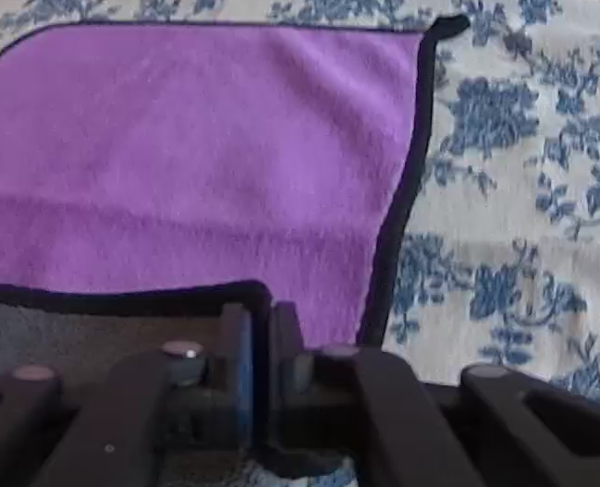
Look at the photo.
* **point 372,85 or point 18,415 farther away:** point 372,85
* **point 400,58 depth value (cm):** 34.5
* **point 470,131 distance to camera (cm):** 30.4
* **3D dist point 424,107 to point 372,85 (cm):** 3.2
* **point 91,197 compared to point 72,112, nearer:** point 91,197
* **depth to point 424,107 (cm):** 31.3
* **distance point 470,131 to point 18,415 (cm):** 26.5
* **3D distance between point 91,197 and point 72,112 (cm):** 7.7
